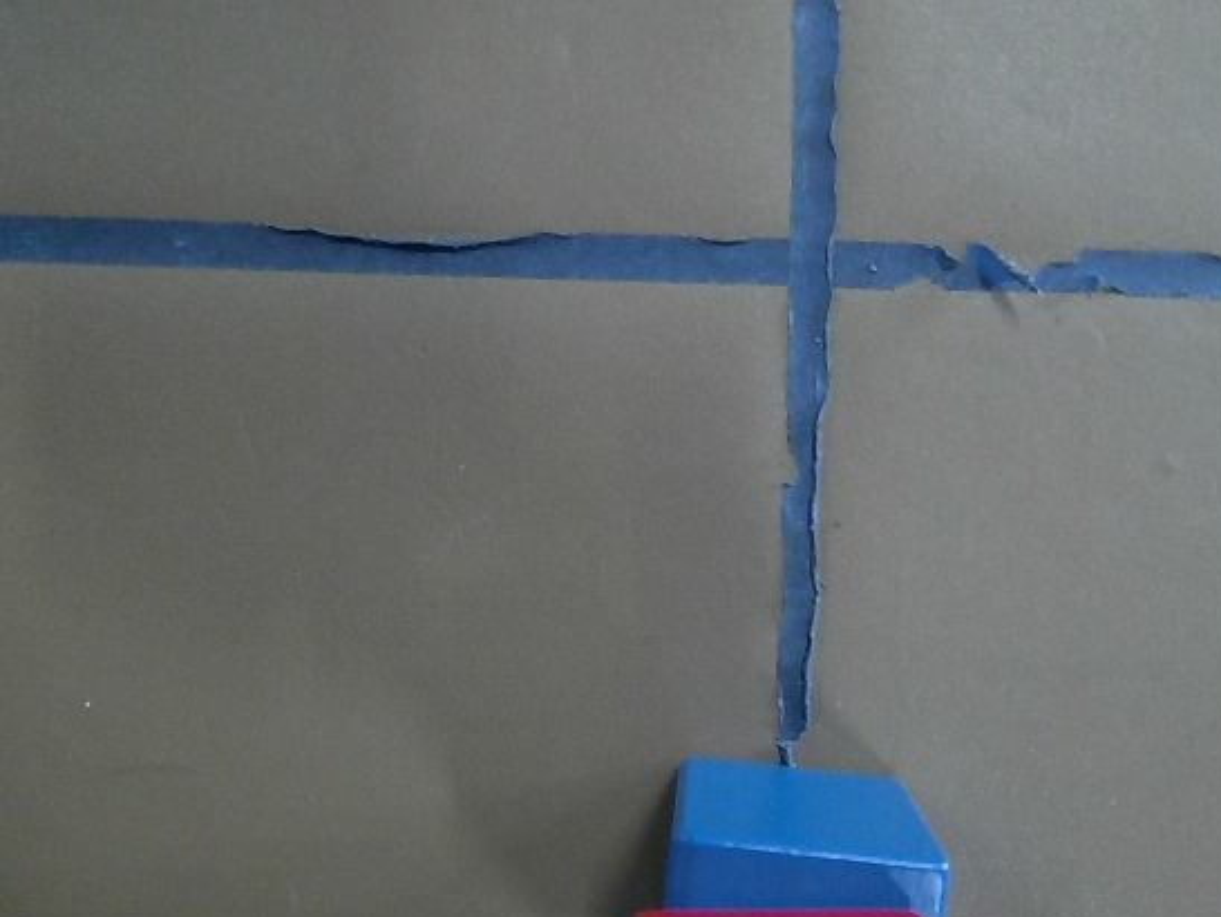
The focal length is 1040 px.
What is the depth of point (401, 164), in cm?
22.3
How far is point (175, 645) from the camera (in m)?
0.23
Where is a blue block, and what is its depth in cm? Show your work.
Location: (768, 837)
Opposite edges: (674, 831), (948, 860)
Size in the image = √((948 - 674)² + (860 - 831)²) = 276 px
Real size ≈ 4.9 cm
Distance = focal length · real size / size in the image = 1040 · 4.9 / 276 = 18.5 cm
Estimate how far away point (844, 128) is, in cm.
22.5
